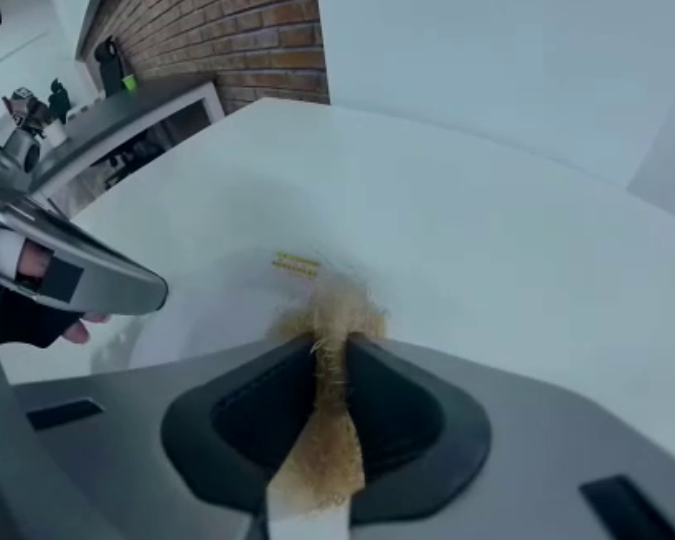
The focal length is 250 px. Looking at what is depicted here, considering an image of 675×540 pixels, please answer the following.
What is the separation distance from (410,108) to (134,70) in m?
2.076

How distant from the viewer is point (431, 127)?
257 millimetres

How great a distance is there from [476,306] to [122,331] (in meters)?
0.254

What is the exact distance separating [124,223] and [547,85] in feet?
1.536

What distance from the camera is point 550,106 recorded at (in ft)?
0.547

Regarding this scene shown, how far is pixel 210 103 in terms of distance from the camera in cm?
74.3

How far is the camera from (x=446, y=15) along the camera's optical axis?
15.4cm

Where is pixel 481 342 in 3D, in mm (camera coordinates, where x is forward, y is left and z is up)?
(137, -83, -45)

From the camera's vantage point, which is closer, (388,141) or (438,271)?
(438,271)

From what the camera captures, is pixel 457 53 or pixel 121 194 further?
pixel 121 194

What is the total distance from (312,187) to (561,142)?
26.6 cm

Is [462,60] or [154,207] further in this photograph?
[154,207]

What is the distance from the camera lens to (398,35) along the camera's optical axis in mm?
196

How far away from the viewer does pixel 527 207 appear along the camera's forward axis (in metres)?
0.180

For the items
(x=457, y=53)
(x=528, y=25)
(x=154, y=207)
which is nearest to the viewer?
(x=528, y=25)

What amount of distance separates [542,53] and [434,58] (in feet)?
0.366

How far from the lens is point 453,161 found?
0.726 ft

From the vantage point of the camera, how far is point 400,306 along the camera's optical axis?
156mm

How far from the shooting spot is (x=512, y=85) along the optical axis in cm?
17.4

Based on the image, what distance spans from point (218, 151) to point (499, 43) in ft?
1.154

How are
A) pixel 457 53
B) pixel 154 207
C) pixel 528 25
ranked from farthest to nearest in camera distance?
pixel 154 207
pixel 457 53
pixel 528 25

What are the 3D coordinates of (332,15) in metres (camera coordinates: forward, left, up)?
(0.211, 0.005, 0.314)

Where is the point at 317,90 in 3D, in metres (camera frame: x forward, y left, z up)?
(0.526, 0.051, 0.454)
